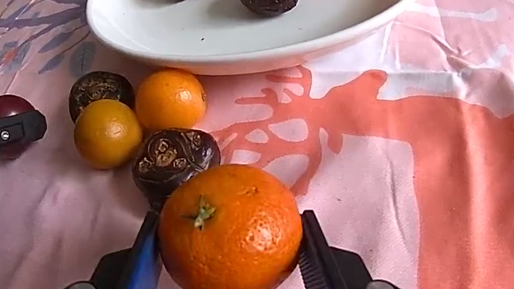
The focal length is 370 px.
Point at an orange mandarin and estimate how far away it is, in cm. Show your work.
Pixel: (229, 234)
Edges: (158, 234), (302, 234)
Apparent span = 302 - 158 = 144 px
True span ≈ 4.2 cm
Distance = focal length * true span / apparent span = 370 * 4.2 / 144 = 10.8 cm
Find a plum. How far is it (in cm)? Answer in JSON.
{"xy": [5, 108], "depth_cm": 20.6}
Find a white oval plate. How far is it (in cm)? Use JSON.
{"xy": [177, 34], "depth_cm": 24.6}
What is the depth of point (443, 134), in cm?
15.8
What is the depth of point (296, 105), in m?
0.193
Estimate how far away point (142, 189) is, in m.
0.169
